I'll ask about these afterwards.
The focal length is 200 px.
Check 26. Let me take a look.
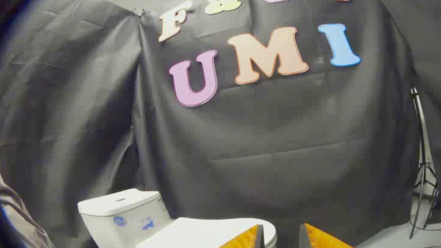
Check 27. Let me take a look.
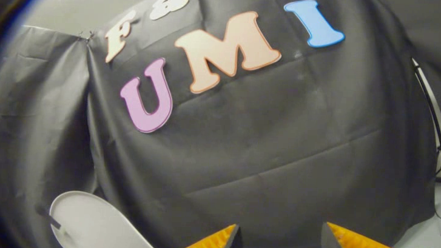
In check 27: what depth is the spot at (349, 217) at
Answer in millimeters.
About 481 millimeters.
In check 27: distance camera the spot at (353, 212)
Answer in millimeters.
Somewhere near 479 millimeters.
